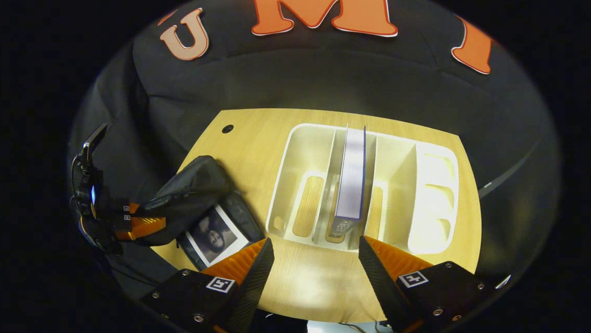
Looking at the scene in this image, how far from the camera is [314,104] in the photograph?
56.4 cm

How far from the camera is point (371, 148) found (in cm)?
31.1

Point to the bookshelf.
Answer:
(437, 191)

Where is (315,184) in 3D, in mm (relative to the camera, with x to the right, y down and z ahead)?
(54, 56, 444)

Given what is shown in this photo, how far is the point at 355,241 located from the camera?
0.319 meters

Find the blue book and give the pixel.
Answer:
(352,178)

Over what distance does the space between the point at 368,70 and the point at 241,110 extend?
1.923 ft

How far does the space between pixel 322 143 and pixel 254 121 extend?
41.0cm

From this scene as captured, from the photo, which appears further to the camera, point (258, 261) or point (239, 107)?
point (239, 107)

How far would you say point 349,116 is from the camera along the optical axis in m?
0.561

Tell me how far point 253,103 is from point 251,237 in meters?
0.550

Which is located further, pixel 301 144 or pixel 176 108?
pixel 176 108

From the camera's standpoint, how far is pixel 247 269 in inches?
3.39

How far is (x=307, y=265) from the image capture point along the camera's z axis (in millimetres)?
324

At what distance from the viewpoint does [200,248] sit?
1.153 ft

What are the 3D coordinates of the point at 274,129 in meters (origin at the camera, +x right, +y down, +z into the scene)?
(-0.078, -0.155, 0.601)

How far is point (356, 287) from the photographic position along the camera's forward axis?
26.2 cm

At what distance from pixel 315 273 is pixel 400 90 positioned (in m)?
0.599

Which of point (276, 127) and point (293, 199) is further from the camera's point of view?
point (276, 127)
